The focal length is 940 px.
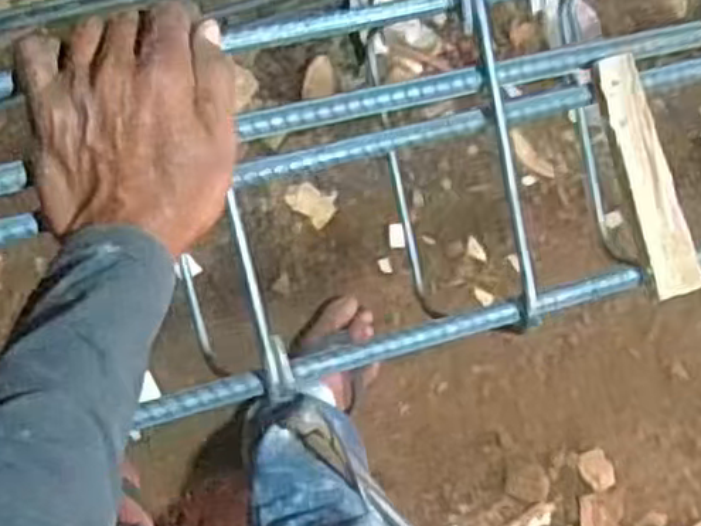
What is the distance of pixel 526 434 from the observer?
132.8cm

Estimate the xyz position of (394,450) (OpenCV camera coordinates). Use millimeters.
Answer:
(55, 248, 1277)

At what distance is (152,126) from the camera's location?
446 millimetres

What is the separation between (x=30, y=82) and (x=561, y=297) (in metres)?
0.324

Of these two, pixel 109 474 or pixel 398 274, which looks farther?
pixel 398 274

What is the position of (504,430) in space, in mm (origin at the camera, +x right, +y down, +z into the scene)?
(206, 227, 1321)

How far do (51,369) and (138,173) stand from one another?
0.368 feet

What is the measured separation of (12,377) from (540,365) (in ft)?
3.422

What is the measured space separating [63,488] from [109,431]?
1.67 inches

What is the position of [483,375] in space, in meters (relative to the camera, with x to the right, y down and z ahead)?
(0.178, 0.151, 1.317)

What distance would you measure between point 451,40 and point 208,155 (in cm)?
90.6

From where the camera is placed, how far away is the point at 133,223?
17.74 inches

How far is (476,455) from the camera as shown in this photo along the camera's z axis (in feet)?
4.300

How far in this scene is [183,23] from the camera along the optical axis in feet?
1.543

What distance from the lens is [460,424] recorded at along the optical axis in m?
1.308

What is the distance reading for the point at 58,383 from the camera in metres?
0.375

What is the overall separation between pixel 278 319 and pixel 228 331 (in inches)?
2.64

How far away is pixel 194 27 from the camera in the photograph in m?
0.479

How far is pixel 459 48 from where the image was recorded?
130.7 centimetres
